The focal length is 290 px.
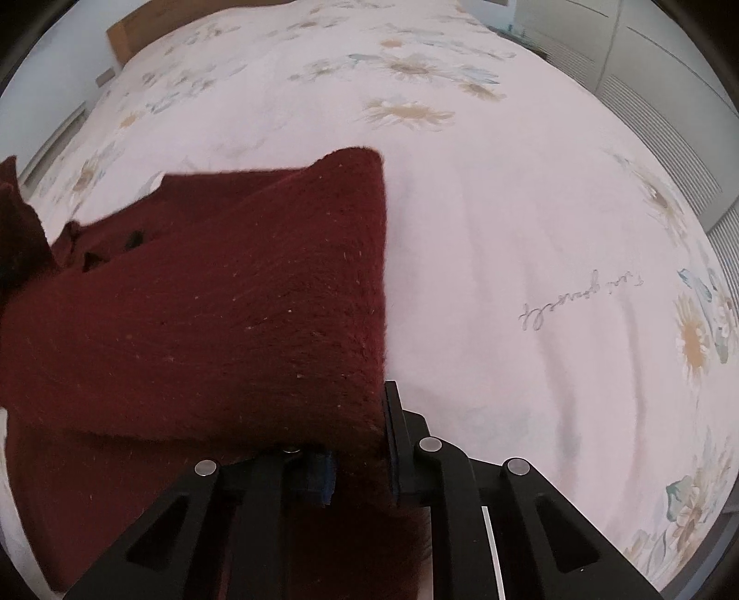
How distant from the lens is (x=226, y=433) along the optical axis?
4.19 inches

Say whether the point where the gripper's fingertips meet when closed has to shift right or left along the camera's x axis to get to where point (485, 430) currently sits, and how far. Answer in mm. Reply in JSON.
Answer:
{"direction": "right", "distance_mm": 56}

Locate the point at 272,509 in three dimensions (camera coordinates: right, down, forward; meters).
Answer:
(-0.021, 0.043, 0.051)

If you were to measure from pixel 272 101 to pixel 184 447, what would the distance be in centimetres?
34.0

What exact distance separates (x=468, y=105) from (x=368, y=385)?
297mm

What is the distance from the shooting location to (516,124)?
213 mm

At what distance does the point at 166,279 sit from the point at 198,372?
0.077 meters

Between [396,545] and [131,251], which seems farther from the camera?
[131,251]

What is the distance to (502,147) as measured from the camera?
0.640 feet

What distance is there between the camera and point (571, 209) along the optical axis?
6.67 inches

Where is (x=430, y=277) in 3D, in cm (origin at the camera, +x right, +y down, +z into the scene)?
(3.6, -2.1, 15.1)

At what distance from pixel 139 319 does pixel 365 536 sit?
0.172m

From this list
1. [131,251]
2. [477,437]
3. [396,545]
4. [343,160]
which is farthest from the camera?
[131,251]

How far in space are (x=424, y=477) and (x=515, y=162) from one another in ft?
0.773

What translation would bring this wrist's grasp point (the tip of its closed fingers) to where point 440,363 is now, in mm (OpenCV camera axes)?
(36, -13, 5)

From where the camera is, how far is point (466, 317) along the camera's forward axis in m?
0.142

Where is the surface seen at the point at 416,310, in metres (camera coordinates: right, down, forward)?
(0.027, -0.003, 0.145)

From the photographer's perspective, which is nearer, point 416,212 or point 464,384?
point 464,384

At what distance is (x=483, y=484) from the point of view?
0.208ft

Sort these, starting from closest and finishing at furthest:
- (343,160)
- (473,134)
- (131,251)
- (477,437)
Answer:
(477,437) → (343,160) → (131,251) → (473,134)

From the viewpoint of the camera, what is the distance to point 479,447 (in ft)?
0.386

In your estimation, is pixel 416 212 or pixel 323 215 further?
pixel 416 212

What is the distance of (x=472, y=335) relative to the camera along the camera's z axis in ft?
0.454

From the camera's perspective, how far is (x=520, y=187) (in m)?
0.177

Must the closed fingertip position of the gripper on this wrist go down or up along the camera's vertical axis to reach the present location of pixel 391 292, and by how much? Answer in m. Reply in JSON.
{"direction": "up", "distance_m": 0.049}

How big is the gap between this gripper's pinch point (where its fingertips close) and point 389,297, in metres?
0.052

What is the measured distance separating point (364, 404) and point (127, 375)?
134 mm
